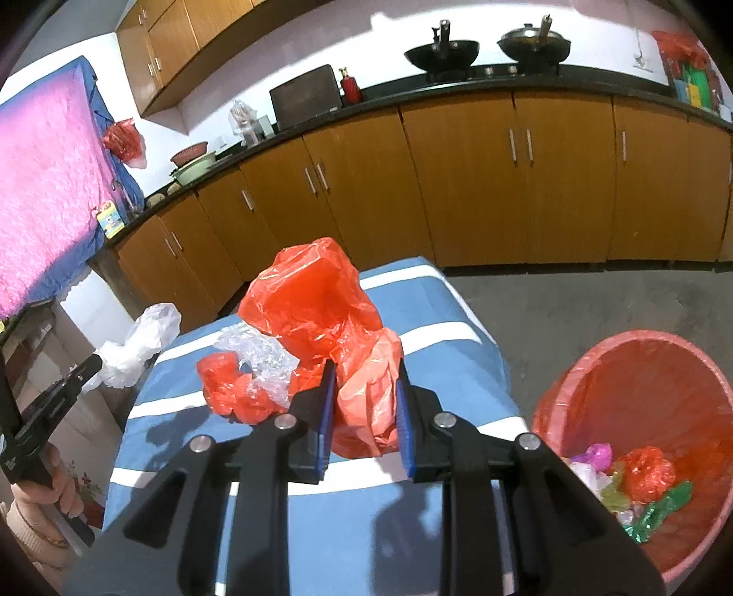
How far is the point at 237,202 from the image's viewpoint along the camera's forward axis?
1.223 metres

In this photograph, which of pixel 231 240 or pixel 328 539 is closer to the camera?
pixel 328 539

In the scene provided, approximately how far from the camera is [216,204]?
127.2 centimetres

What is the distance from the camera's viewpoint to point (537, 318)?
33.87 inches

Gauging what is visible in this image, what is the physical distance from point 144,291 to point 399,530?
1400mm

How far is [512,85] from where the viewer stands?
0.579 meters

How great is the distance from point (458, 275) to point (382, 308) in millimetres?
898

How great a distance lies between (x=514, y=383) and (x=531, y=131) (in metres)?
0.786

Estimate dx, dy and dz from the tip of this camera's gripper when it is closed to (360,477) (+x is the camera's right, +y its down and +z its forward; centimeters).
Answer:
(-0.5, 11.4, 7.4)

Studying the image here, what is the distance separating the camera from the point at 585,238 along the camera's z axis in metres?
0.808

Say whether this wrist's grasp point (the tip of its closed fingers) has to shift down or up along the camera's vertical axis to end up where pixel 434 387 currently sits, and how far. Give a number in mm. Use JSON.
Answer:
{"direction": "down", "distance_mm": 47}

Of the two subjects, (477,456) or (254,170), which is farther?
(254,170)

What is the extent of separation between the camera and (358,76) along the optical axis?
3.700ft

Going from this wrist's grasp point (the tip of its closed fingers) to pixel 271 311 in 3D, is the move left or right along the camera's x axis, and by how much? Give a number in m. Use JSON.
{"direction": "left", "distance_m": 0.040}

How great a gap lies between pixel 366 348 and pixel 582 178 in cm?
101.9

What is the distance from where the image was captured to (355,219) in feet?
3.630

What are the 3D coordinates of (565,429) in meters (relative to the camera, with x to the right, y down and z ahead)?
(0.170, 0.110, 0.175)

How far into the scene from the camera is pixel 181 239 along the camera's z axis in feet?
3.942

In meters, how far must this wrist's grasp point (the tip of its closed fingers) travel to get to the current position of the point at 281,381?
0.133

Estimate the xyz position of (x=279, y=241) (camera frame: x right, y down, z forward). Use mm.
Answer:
(-416, -282, 1311)

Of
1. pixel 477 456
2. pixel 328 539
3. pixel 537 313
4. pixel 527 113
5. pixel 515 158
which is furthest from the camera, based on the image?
pixel 537 313

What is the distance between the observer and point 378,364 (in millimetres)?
115

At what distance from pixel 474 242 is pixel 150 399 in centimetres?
109.6

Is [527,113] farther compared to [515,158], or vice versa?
[515,158]

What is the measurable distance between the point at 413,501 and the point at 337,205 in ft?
3.495

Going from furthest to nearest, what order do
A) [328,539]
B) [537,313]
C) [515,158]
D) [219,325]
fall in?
[537,313] → [515,158] → [219,325] → [328,539]

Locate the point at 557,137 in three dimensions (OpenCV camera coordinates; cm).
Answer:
(61.5, -51.8, 63.2)
